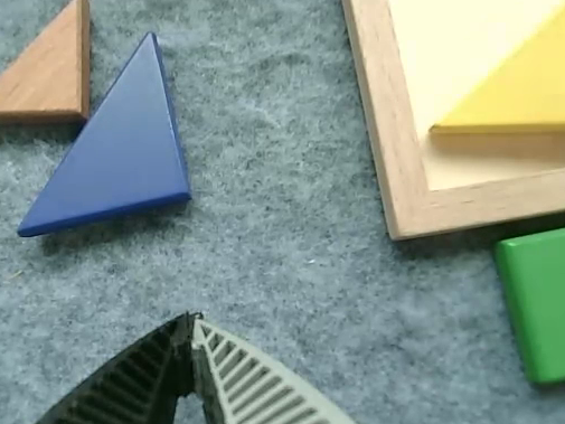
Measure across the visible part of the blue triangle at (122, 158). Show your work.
Real size ≈ 3.4 cm
Endpoints: (81, 131), (186, 201)
Size in the image = √((186 − 81)² + (201 − 131)²) = 126 px
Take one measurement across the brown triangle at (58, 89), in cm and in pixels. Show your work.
Real size ≈ 2.5 cm
Endpoints: (21, 54), (87, 117)
Size in the image = √((87 − 21)² + (117 − 54)²) = 91 px
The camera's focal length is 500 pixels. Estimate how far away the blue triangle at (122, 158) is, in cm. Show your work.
Distance = focal length × real size / size in the image = 500 × 3.4 / 126 = 13.5 cm
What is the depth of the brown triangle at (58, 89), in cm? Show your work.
Distance = focal length × real size / size in the image = 500 × 2.5 / 91 = 13.7 cm
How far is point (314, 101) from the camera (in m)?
0.139
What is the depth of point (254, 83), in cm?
14.1
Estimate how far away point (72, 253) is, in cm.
14.3
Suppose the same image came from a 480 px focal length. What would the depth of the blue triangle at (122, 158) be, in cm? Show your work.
Distance = focal length × real size / size in the image = 480 × 3.4 / 126 = 13.0 cm
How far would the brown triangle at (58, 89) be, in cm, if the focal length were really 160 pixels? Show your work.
Distance = focal length × real size / size in the image = 160 × 2.5 / 91 = 4.4 cm
